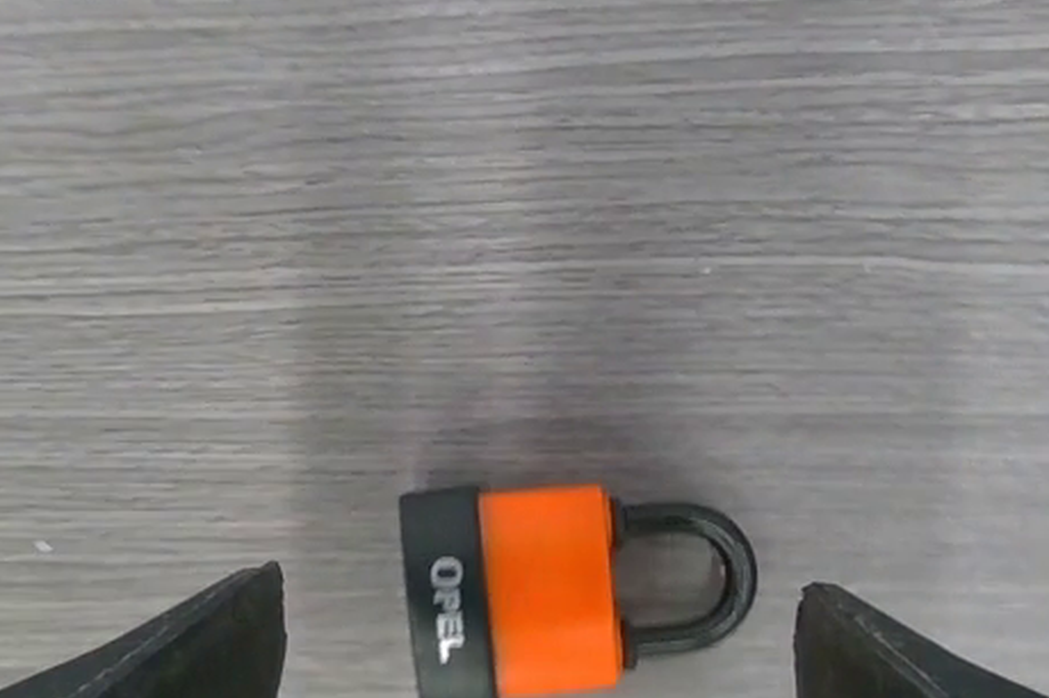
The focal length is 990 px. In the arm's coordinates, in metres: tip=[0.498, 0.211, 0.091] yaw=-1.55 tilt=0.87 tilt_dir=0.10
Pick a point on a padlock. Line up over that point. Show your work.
Padlock: pixel (518, 630)
Going straight down, the gripper lands at: (554, 568)
Error right in the picture ≈ -0.007 m
Error up in the picture ≈ -0.012 m
Picture right, in the arm's axes = (cos(yaw), sin(yaw)) = (cos(-1.55), sin(-1.55)) = (0.021, -1.000)
Picture up, in the arm's axes = (-sin(yaw), cos(yaw)) = (1.000, 0.021)
Move = error right · picture right + error up · picture up = -0.007 · (0.021, -1.000) + (-0.012) · (1.000, 0.021) = (-0.012, 0.007) m
Goal = tip + move = (0.498, 0.211) + (-0.012, 0.007) = (0.486, 0.218) m
Distance to move = √((-0.012)² + 0.007²) = 0.014 m
Lined up to begin with (within 0.02 m)? 0.014 < 0.02, so yes
